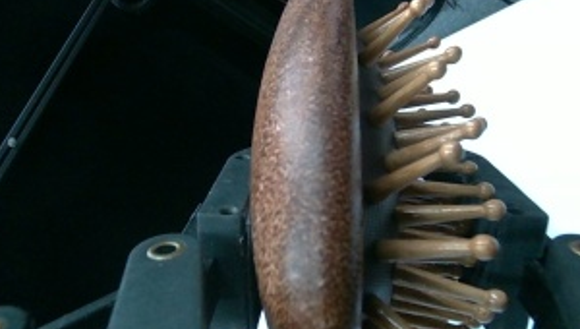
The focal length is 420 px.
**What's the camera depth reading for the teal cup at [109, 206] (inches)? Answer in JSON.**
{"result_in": null}

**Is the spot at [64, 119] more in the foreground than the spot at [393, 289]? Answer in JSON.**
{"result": false}

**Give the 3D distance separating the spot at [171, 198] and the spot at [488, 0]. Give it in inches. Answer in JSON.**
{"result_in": 50.7}

